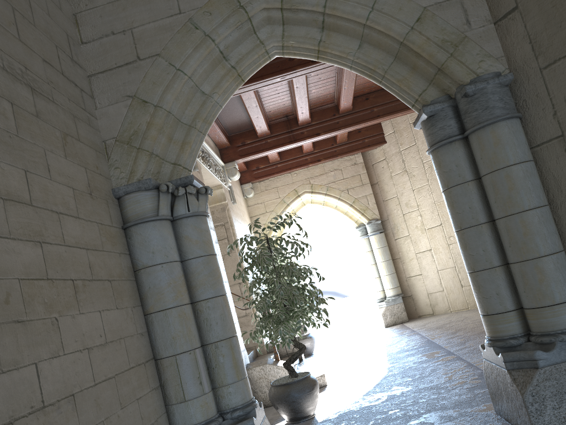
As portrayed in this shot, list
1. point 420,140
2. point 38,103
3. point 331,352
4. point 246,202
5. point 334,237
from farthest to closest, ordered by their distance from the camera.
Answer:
1. point 334,237
2. point 246,202
3. point 420,140
4. point 331,352
5. point 38,103

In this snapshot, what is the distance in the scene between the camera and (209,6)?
264cm

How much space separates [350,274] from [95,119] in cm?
792

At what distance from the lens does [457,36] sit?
98.8 inches

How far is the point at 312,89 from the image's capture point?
20.2ft

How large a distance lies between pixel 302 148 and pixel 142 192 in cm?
566

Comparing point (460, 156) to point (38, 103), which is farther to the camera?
point (460, 156)

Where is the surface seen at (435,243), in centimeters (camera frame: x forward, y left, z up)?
(777, -241, -13)

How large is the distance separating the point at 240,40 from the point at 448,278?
5.96m

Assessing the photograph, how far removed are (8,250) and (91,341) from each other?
1.74 feet

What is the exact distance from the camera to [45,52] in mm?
2226

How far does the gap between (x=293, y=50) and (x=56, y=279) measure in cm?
180

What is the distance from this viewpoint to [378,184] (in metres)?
8.43

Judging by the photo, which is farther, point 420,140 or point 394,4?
point 420,140

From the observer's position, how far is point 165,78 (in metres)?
2.62

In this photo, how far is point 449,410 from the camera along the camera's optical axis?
3075 millimetres

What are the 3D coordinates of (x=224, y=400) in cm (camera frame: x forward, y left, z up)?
(256, 31, -86)

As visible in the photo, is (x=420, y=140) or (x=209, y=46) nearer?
(x=209, y=46)

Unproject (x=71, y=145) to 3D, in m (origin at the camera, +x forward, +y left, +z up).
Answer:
(2.23, 0.96, 0.41)

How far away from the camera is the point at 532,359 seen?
2.32 m

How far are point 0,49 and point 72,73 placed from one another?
64 cm

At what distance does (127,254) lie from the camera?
2.53 meters

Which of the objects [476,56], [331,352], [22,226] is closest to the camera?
[22,226]
